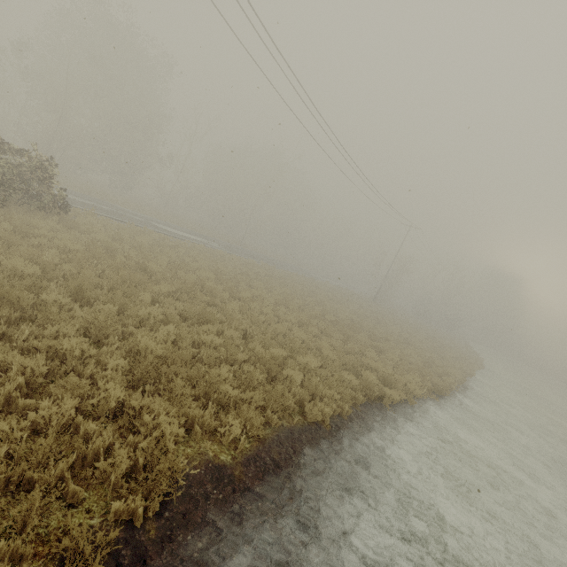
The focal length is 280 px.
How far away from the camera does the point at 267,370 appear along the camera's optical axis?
754 cm

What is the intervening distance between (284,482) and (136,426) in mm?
2639

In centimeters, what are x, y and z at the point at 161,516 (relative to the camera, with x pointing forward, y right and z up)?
(351, -151, -289)

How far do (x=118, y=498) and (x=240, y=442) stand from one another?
1.86m

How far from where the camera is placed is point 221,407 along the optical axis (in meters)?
5.91

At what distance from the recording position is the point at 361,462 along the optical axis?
6.27 metres

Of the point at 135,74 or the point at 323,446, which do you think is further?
the point at 135,74

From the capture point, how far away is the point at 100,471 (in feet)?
11.7

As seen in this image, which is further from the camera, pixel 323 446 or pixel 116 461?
pixel 323 446

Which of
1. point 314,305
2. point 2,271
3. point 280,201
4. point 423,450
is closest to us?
point 2,271

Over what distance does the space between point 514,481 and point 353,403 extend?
5460 millimetres

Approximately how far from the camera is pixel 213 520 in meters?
3.76

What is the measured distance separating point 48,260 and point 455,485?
12780mm

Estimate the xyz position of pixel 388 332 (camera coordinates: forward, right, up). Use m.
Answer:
(21.53, 7.97, -3.73)

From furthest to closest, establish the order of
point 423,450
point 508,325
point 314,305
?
point 508,325
point 314,305
point 423,450

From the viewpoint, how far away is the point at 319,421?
6.95m

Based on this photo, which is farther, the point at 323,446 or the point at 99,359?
the point at 323,446

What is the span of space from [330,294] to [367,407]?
18.5 metres

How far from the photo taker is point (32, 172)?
12094 millimetres

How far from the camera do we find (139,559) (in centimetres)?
304

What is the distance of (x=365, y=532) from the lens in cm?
471
